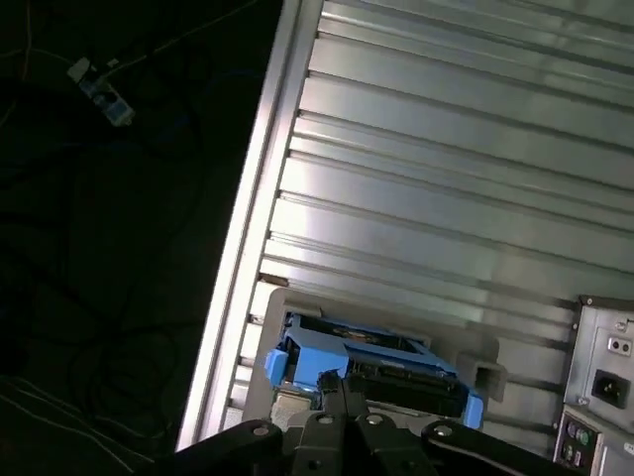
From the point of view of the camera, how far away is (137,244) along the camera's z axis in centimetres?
117.3

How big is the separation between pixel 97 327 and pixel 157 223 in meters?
0.36

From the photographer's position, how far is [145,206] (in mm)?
1177

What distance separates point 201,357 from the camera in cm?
36.2

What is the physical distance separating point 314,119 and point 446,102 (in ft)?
0.42

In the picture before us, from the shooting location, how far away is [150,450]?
1.17 metres

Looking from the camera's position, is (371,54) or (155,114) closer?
(371,54)

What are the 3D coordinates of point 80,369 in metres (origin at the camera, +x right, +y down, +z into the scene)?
(-0.707, 0.379, 1.162)

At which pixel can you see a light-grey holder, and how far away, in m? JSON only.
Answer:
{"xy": [483, 375], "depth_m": 0.338}

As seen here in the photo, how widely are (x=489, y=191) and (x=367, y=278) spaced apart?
0.14 metres

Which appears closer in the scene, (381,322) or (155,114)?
(381,322)

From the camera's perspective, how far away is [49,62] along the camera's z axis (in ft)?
3.85

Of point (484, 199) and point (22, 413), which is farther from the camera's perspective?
point (22, 413)

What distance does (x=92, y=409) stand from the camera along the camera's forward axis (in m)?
1.16

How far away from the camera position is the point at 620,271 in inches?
14.69

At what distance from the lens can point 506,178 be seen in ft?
1.23

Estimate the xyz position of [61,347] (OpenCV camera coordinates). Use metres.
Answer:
(-0.764, 0.313, 1.161)

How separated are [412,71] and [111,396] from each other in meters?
1.23
